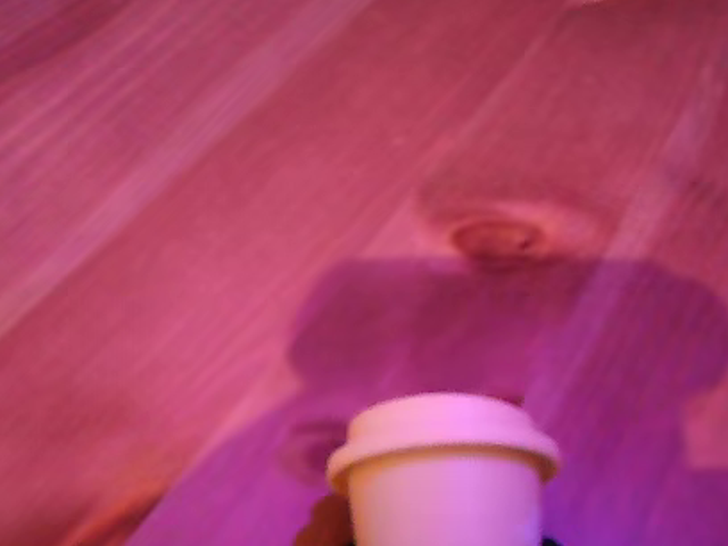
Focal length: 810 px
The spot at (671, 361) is 0.000 m above the table.
